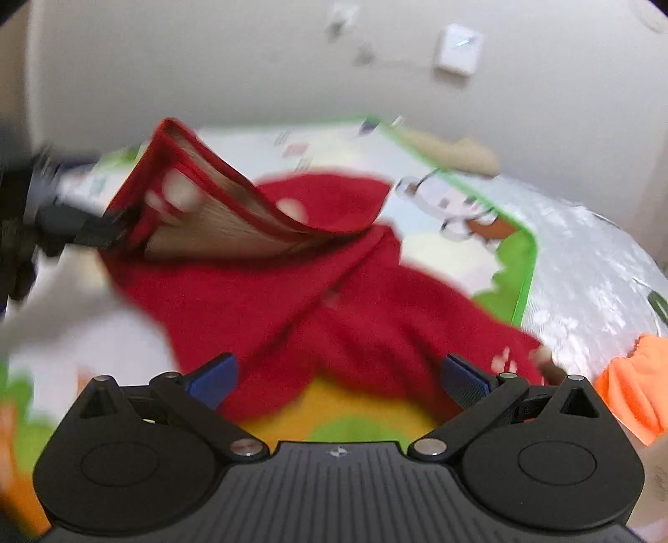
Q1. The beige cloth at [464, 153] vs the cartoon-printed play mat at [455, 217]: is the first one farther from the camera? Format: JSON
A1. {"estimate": true}

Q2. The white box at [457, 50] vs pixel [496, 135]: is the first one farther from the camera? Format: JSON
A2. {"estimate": false}

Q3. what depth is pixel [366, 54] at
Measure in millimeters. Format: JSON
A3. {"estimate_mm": 771}

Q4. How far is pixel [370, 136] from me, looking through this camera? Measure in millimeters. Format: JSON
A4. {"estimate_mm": 740}

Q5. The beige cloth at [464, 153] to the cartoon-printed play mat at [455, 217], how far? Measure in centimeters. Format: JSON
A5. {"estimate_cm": 46.3}

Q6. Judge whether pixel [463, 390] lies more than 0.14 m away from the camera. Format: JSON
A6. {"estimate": false}

